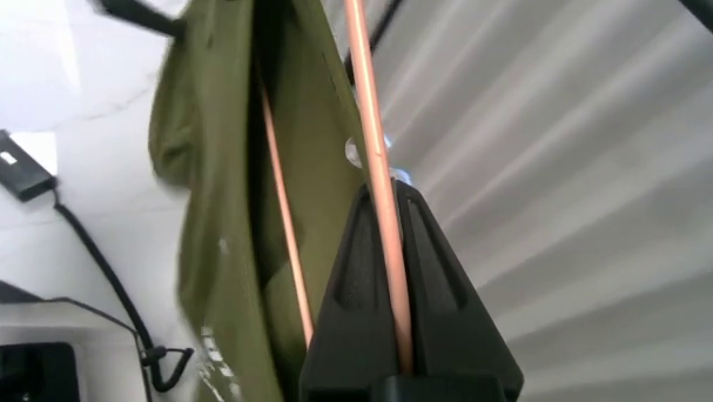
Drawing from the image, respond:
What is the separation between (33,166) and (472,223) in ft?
4.52

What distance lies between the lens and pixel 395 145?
159.5 centimetres

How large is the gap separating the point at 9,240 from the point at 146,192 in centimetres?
34.6

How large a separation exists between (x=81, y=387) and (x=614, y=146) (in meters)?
1.27

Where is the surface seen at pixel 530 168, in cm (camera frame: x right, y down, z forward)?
(52.2, -9.7, 114.7)

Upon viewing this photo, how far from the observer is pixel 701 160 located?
0.80 meters

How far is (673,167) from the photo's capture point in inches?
33.22

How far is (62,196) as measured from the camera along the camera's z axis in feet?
3.52

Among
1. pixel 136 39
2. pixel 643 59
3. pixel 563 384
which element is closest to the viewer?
pixel 643 59

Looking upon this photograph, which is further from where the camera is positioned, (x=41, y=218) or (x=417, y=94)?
(x=417, y=94)

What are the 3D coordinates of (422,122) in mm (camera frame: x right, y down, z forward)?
(254, -302, 1480)

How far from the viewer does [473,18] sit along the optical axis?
1.25 m

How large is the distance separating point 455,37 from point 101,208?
1.27 meters

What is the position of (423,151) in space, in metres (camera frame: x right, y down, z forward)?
(0.267, -0.199, 1.528)

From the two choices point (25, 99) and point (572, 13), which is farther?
point (25, 99)

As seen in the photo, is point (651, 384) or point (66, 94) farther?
point (66, 94)

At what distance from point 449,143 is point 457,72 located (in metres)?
0.26

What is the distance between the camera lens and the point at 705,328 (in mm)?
823

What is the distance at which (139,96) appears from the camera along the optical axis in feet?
4.45

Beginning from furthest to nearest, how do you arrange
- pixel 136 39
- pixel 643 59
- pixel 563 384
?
pixel 136 39, pixel 563 384, pixel 643 59

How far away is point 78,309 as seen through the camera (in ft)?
2.46

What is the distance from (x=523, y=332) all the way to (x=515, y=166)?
1.765 feet

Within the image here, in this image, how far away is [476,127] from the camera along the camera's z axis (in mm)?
1299
